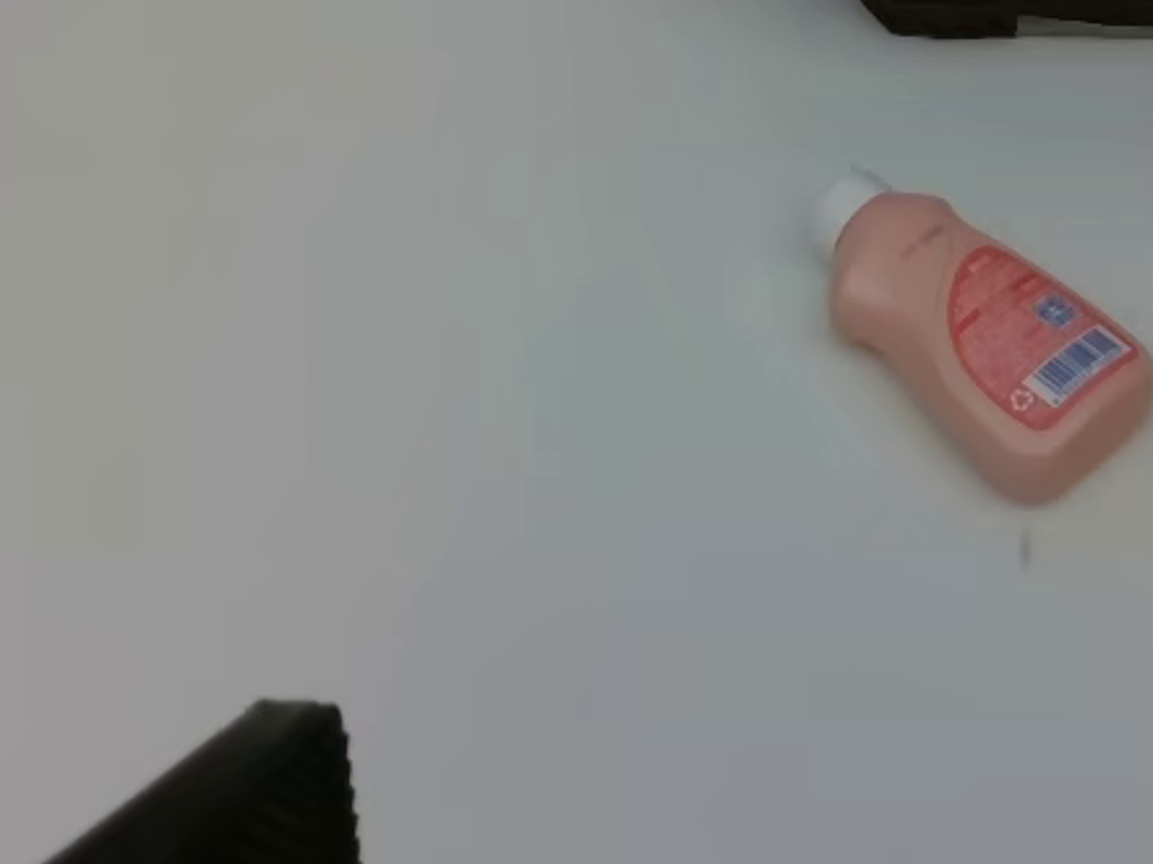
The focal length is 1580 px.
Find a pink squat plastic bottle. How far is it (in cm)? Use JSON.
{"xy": [1013, 364], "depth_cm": 41.1}
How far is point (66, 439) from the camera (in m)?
0.437
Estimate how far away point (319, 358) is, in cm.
45.4
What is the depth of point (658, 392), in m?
0.446
